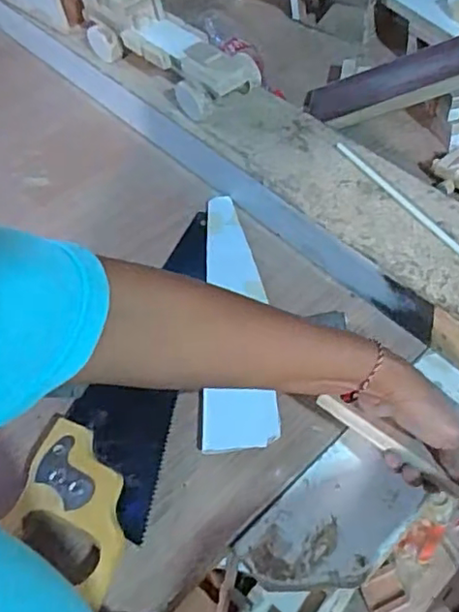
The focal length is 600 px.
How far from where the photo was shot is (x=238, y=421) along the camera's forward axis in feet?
1.67

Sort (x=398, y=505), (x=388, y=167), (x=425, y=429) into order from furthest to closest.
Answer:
(x=388, y=167), (x=398, y=505), (x=425, y=429)

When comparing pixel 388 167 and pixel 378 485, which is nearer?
pixel 378 485

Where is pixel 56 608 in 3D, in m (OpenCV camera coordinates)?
(-0.059, 0.108, 0.243)

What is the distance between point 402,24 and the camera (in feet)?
2.87

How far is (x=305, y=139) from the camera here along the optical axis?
653 mm

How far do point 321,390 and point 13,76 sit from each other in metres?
0.80

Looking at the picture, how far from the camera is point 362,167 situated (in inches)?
23.82

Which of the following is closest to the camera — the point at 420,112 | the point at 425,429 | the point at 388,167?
the point at 425,429

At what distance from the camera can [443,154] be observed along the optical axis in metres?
0.69

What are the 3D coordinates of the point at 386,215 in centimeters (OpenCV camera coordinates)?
(15.7, -9.1, 56.5)

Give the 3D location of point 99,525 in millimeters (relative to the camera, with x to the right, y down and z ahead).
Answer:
(-90, 159, 485)

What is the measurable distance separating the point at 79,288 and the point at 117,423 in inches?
10.60

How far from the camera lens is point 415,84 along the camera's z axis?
0.67 metres

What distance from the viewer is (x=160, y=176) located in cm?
75.4

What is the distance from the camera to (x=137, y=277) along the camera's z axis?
0.34 metres

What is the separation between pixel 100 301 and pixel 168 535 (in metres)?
0.25

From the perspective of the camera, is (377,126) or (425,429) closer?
(425,429)

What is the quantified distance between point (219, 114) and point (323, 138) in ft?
0.44

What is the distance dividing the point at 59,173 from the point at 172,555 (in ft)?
1.65

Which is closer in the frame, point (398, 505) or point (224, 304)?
point (224, 304)

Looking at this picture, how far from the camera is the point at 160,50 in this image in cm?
69.5

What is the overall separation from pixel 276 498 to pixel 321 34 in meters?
0.73
